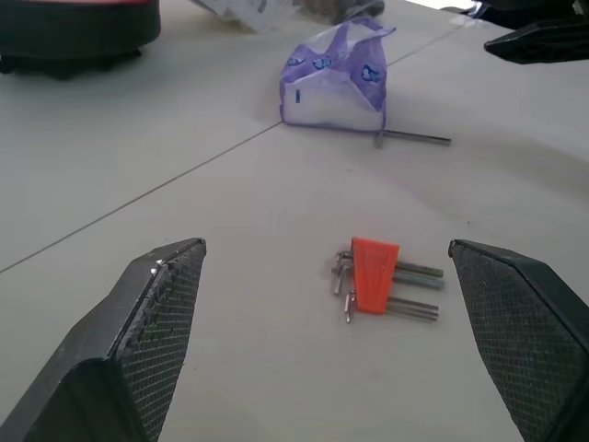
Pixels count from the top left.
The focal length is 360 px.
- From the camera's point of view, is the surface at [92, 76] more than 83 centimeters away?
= No
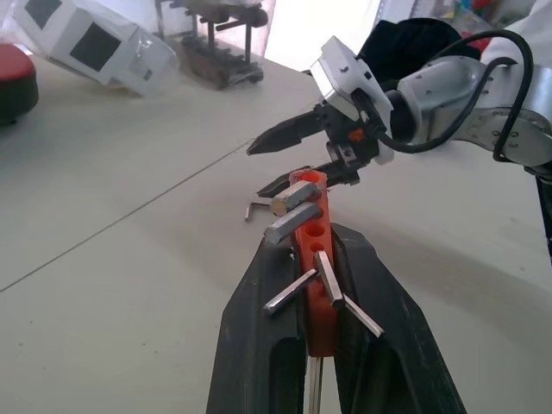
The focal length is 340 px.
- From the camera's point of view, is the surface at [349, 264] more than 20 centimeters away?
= No
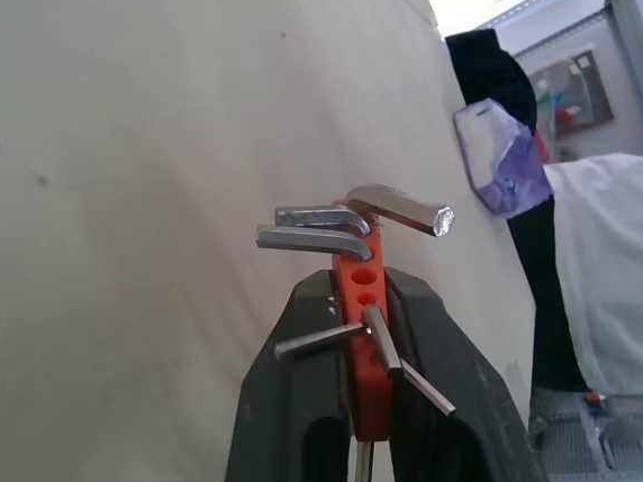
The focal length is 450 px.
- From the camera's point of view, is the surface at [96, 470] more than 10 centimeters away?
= No
